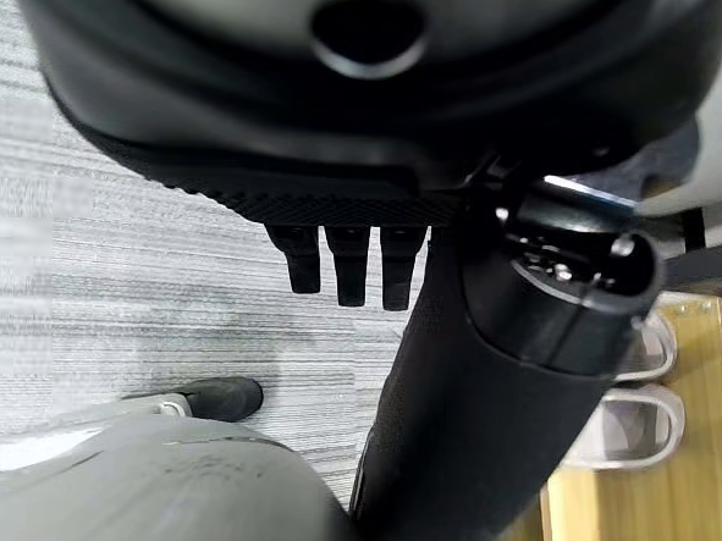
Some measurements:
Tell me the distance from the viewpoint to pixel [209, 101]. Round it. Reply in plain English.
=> Somewhere near 5 cm.
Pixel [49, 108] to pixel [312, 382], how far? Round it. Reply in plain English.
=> Straight line: 52 cm.
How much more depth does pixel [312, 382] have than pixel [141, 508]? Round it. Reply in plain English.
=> About 50 cm further away.
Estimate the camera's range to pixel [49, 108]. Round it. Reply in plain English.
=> Depth: 52 cm.
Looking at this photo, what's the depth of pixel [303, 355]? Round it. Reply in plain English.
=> Depth: 58 cm.
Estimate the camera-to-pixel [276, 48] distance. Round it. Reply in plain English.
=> Around 4 cm.
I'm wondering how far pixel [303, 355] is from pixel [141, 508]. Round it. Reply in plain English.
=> Somewhere around 51 cm.
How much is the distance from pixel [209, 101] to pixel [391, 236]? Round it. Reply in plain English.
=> approx 9 cm
